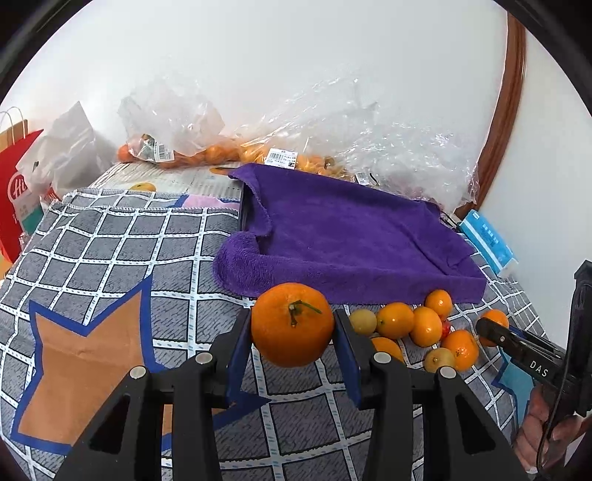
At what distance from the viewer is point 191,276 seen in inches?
6.54

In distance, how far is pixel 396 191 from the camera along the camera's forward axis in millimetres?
417

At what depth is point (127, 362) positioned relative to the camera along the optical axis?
0.336ft

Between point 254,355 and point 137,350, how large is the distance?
0.078 metres

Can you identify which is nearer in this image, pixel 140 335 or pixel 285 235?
pixel 140 335

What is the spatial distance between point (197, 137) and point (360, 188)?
278mm

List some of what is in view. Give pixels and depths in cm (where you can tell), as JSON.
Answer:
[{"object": "large orange", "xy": [292, 324], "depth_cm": 9.5}, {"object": "red paper bag", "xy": [14, 199]}]

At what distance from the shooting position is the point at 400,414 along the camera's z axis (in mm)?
47

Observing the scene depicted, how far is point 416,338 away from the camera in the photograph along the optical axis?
0.167 metres

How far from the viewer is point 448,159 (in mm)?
322

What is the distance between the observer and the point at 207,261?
18.2 cm

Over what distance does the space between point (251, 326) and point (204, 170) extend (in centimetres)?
31.7

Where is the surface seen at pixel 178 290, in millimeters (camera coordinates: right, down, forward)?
(-86, 25, 154)

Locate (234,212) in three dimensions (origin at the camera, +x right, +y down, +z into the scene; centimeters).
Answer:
(-6.7, -5.2, 25.6)

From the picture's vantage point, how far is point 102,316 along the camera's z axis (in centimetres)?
11.7

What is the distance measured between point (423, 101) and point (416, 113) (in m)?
0.041

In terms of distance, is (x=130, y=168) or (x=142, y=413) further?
(x=130, y=168)

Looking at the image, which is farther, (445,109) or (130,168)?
(445,109)
